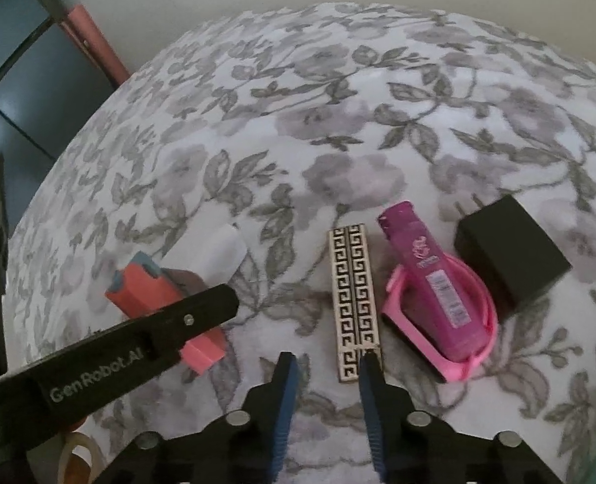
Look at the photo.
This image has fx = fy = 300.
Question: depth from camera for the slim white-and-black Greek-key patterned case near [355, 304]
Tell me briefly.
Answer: The depth is 14.0 cm.

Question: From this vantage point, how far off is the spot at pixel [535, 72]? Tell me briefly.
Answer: Its depth is about 19.5 cm.

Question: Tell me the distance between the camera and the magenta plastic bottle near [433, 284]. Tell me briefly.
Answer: The depth is 12.1 cm.

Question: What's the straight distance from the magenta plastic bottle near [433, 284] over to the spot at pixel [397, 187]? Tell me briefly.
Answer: About 7.9 cm, straight-line.

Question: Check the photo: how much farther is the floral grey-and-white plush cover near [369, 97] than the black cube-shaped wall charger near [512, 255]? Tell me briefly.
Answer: The gap is 11.8 cm.

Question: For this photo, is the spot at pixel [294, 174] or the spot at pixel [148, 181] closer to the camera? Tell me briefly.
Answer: The spot at pixel [294, 174] is closest.

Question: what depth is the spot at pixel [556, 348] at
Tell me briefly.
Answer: The spot at pixel [556, 348] sits about 10.6 cm away.

